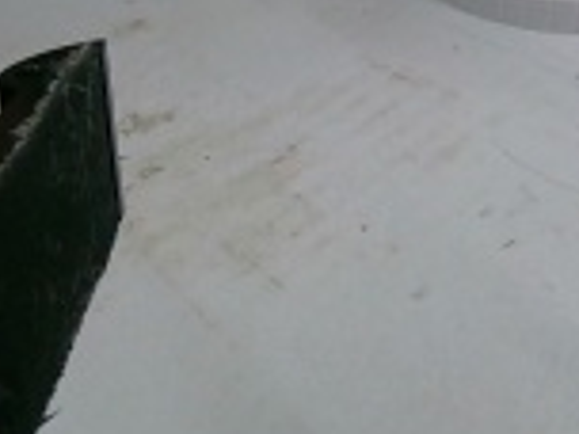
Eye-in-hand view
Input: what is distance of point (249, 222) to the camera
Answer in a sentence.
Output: The z-distance from the camera to point (249, 222) is 26.9 cm.
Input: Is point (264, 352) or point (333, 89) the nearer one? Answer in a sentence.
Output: Comparing point (264, 352) and point (333, 89), the smaller distance from the camera belongs to point (264, 352).
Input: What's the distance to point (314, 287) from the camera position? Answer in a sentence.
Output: The camera is separated from point (314, 287) by 24.5 cm.
